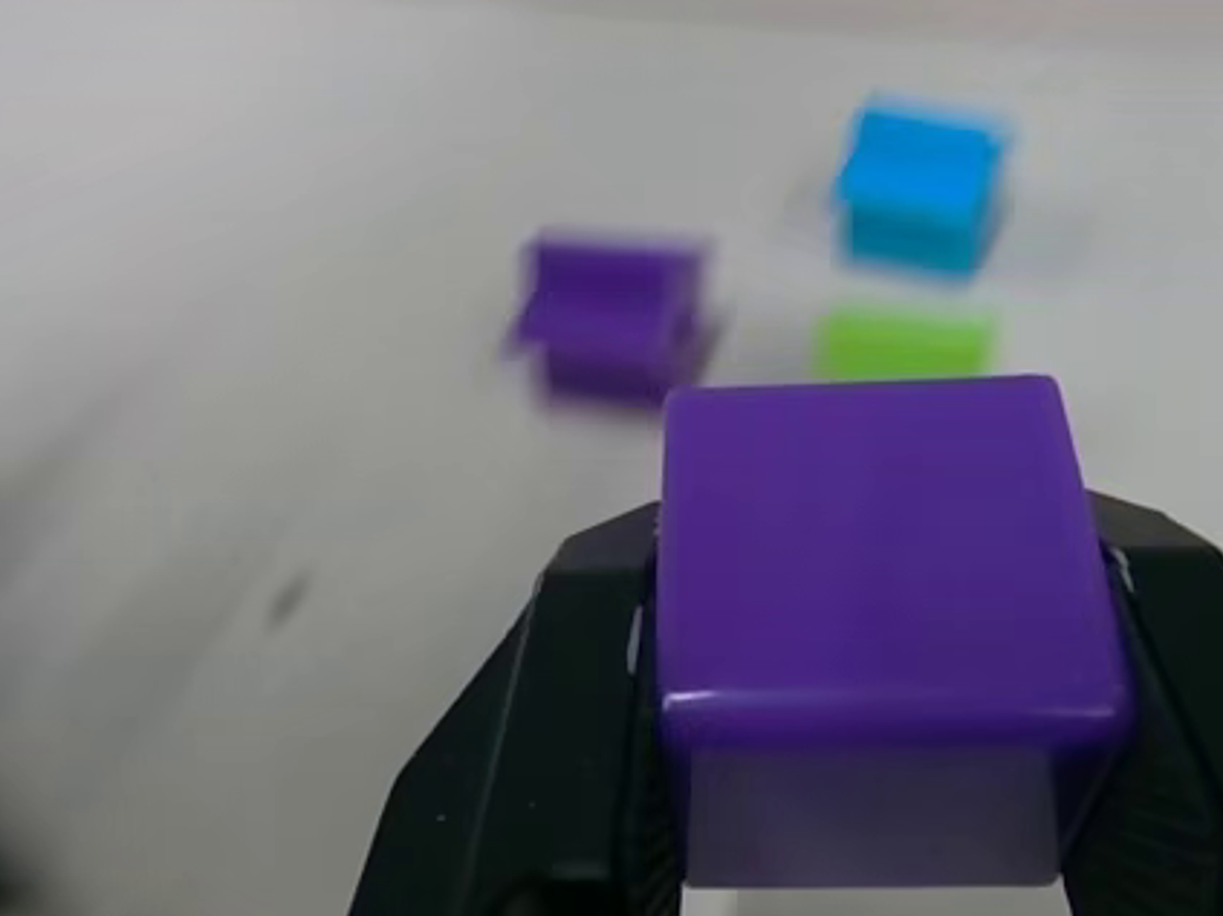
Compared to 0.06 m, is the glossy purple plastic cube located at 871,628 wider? nope
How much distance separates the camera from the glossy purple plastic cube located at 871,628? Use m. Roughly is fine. 0.07 m
